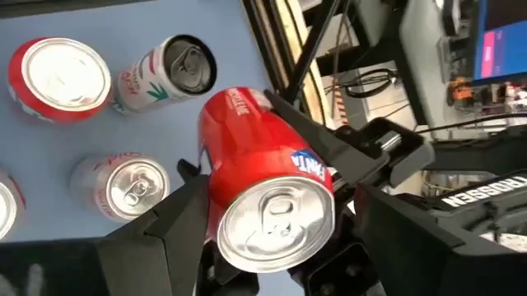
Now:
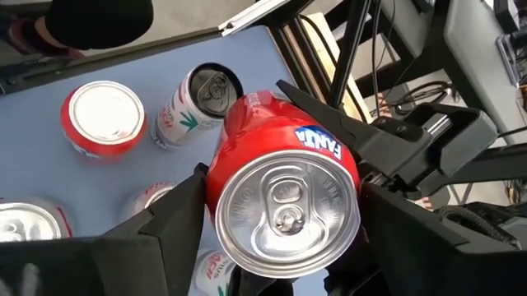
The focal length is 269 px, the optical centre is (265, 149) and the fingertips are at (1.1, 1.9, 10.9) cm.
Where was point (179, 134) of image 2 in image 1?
[144, 102]
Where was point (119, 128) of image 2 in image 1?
[82, 94]
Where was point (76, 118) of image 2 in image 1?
[30, 77]
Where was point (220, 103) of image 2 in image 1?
[193, 78]
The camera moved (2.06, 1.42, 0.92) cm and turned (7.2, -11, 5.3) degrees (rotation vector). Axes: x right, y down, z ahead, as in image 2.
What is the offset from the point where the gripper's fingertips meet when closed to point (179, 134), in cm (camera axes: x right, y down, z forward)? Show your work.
In image 1: (144, 102)
Lens distortion: small
Without the rotation = (144, 102) rotated by (-7.2, 11, -5.3) degrees = (201, 146)
Parallax in x = 201 - 179 = 22 px
Pixels from centre = 201 - 265 = -64 px
Depth = (focal length × move right - pixels from centre × move ahead) / parallax = (269 × 2.06 - (-64) × 0.92) / 22 = (554.14 - (-58.88)) / 22 = 613.02 / 22 = 27.9 cm
Right of the camera = (x - centre x) × depth / focal length = (179 - 265) × 27.9 / 269 = -8.9 cm
Down from the camera = (y - centre y) × depth / focal length = (134 - 149) × 27.9 / 269 = -1.6 cm
From the fingertips = (right, down, depth) - fingertips = (-8.9, -1.6, 27.9) - (1.1, 1.9, 10.9) = (-10.0, -3.5, 17.0) cm
Between the fingers? no
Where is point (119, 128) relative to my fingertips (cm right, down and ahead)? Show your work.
In image 1: (82, 94)
Lens distortion: small
Without the rotation = (82, 94) rotated by (-7.2, 11, -5.3) degrees = (149, 145)
Parallax in x = 149 - 119 = 30 px
Pixels from centre = 149 - 265 = -116 px
Depth = (focal length × move right - pixels from centre × move ahead) / parallax = (269 × 2.06 - (-116) × 0.92) / 30 = (554.14 - (-106.72)) / 30 = 660.86 / 30 = 22.0 cm
Right of the camera = (x - centre x) × depth / focal length = (119 - 265) × 22.0 / 269 = -11.9 cm
Down from the camera = (y - centre y) × depth / focal length = (128 - 149) × 22.0 / 269 = -1.7 cm
From the fingertips = (right, down, depth) - fingertips = (-11.9, -1.7, 22.0) - (1.1, 1.9, 10.9) = (-13.0, -3.6, 11.1) cm
Between the fingers? no
